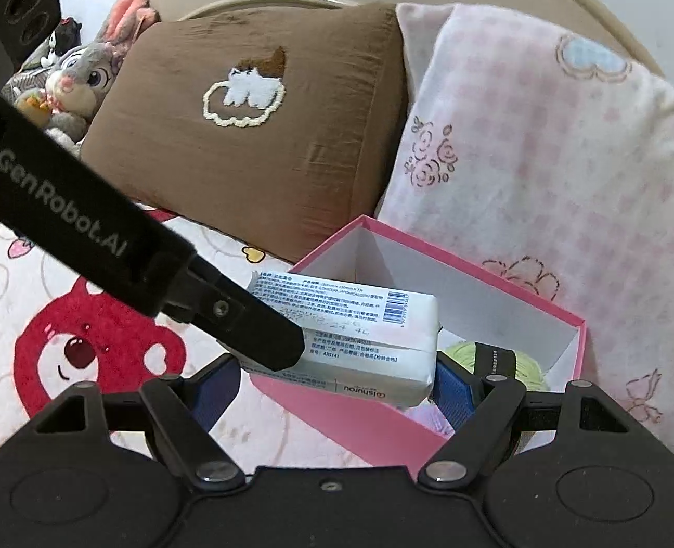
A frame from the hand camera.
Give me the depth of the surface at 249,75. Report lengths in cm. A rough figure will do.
47 cm
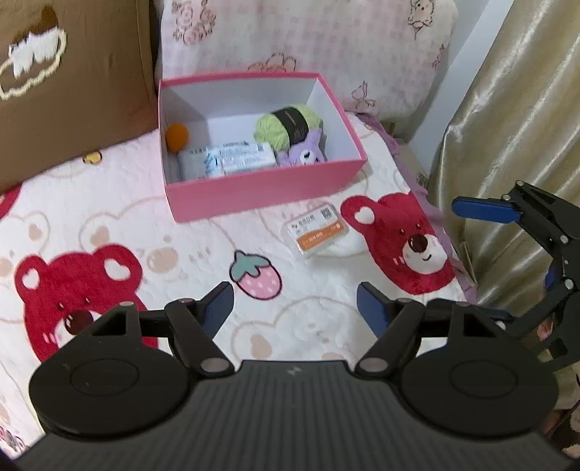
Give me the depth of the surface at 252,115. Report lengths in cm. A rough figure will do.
49 cm
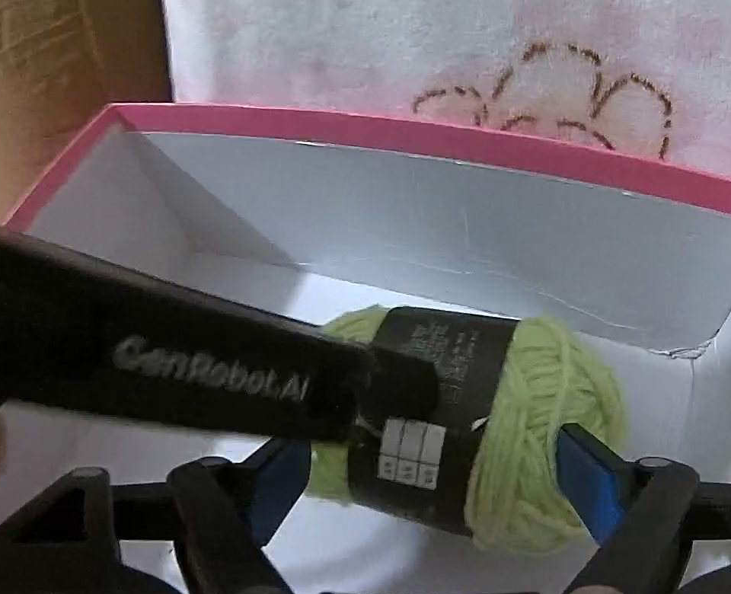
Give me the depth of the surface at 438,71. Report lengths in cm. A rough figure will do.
18 cm
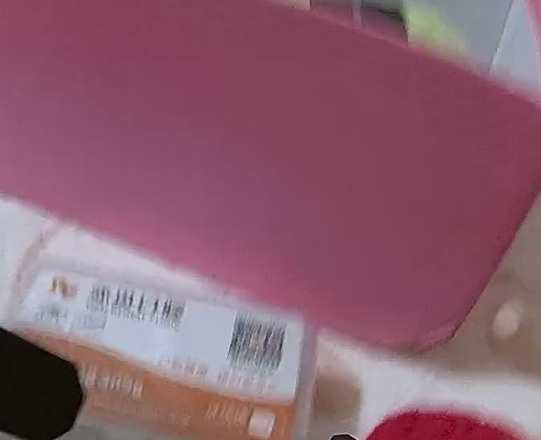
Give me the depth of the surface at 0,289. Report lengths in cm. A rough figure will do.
19 cm
